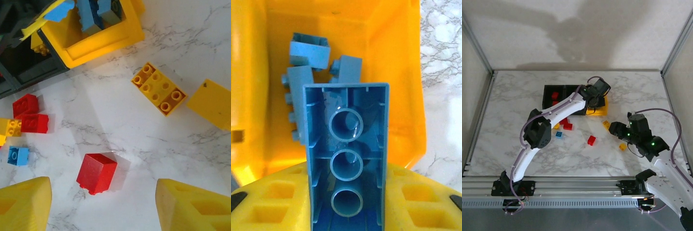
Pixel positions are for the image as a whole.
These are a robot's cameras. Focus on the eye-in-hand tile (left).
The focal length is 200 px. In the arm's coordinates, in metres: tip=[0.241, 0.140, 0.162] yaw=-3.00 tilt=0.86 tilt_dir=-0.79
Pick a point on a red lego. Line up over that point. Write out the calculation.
Red lego: at (96, 173)
Going straight down, the gripper lands at: (183, 171)
Offset right in the picture ≈ -0.091 m
Offset up in the picture ≈ -0.004 m
Picture right, in the arm's axes = (cos(yaw), sin(yaw)) = (cos(-3.00), sin(-3.00)) = (-0.990, -0.141)
Picture up, in the arm's axes = (-sin(yaw), cos(yaw)) = (0.141, -0.990)
Move = offset right × picture right + offset up × picture up = -0.091 × (-0.990, -0.141) + (-0.004) × (0.141, -0.990) = (0.090, 0.017) m
New position = tip + move = (0.241, 0.140) + (0.090, 0.017) = (0.331, 0.157) m
Distance to move = √(0.090² + 0.017²) = 0.092 m
Lined up to begin with (within 0.02 m)? 0.092 ≥ 0.02, so no
